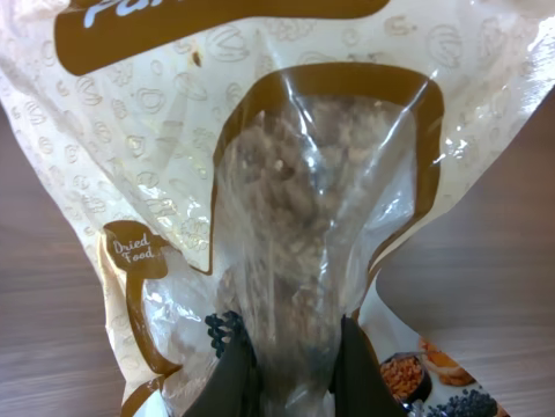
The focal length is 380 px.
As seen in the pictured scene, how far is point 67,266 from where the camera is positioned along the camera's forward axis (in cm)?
27.9

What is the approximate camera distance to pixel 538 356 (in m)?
0.397

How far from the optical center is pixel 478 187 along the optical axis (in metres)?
0.354

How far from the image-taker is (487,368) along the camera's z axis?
1.252 feet

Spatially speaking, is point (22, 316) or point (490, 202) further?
point (490, 202)

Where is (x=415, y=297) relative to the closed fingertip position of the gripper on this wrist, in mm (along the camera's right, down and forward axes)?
(128, 51, 256)

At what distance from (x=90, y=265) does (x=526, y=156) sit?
40.9 cm

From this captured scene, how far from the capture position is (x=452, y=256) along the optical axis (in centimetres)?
35.5

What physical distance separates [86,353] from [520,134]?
1.420 ft

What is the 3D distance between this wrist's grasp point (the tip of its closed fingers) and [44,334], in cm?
26.0

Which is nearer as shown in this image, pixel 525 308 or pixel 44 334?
pixel 44 334

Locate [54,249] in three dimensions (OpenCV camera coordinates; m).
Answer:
(-0.159, 0.029, 0.276)

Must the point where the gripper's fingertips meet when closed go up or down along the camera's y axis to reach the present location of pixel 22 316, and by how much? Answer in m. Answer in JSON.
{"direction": "down", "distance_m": 0.043}

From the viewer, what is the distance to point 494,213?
0.362 metres

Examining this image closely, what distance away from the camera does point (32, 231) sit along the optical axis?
0.272m

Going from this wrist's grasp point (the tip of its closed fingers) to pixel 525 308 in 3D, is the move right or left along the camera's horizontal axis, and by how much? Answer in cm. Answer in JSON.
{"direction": "right", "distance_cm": 26.2}

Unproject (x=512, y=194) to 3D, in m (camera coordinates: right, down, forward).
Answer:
(0.238, -0.015, 0.364)

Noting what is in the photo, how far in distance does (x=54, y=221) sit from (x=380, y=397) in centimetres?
27.8

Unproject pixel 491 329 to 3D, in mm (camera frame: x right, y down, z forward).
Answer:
(225, 127, 377)

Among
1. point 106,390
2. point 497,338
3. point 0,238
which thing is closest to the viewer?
point 0,238

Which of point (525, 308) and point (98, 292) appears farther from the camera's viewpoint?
point (525, 308)

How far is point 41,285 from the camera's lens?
0.908 ft

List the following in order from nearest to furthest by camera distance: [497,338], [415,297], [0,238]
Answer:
[0,238], [415,297], [497,338]

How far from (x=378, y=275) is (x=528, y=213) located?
0.180 m

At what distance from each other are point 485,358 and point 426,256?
0.458 feet

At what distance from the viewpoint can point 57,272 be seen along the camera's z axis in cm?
27.8

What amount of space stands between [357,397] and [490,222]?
1.186 ft
